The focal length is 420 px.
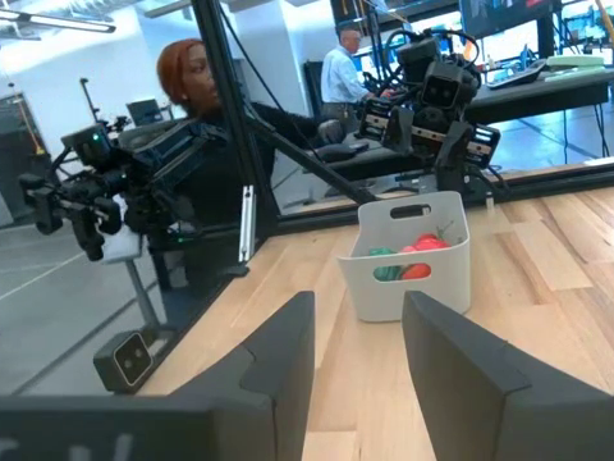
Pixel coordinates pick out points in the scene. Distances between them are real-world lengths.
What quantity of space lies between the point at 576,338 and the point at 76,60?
5.890 metres

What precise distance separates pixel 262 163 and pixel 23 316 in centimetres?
324.1

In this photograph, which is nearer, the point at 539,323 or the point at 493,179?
the point at 539,323

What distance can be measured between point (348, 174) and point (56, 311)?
9.823 feet

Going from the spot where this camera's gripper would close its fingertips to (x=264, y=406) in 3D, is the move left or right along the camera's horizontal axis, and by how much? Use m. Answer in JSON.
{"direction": "left", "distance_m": 0.021}

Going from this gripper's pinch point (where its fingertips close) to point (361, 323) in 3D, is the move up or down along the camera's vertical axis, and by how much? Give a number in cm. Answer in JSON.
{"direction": "down", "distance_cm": 8.3}

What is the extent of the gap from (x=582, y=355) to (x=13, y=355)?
318.6cm

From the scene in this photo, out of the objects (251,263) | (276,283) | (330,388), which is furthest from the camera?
(251,263)

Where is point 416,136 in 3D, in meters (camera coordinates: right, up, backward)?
(0.148, 0.127, -0.555)

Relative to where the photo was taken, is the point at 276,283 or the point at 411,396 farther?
the point at 276,283

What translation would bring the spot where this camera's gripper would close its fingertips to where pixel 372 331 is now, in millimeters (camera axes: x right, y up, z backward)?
(54, -87, -326)

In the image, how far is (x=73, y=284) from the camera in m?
3.687

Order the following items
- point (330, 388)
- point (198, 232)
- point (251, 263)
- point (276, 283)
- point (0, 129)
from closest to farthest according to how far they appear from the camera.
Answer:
point (330, 388), point (276, 283), point (251, 263), point (198, 232), point (0, 129)

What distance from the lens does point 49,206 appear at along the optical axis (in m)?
0.721

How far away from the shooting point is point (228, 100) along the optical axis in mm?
743

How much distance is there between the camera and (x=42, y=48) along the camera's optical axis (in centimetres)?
489.6

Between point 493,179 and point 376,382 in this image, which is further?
point 493,179

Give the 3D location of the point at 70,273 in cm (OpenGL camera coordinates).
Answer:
(-224.1, -40.9, -403.0)

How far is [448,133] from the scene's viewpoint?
529 millimetres

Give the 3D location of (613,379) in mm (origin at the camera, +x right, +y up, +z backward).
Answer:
(229, -111, -297)

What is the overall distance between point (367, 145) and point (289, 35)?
434.5 centimetres

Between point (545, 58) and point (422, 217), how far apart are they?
79.5 centimetres

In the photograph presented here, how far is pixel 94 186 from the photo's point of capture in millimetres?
754

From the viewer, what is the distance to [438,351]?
0.081m

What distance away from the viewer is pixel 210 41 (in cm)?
71.4

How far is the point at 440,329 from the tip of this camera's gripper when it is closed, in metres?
0.030

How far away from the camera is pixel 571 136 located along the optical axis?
321.0 centimetres
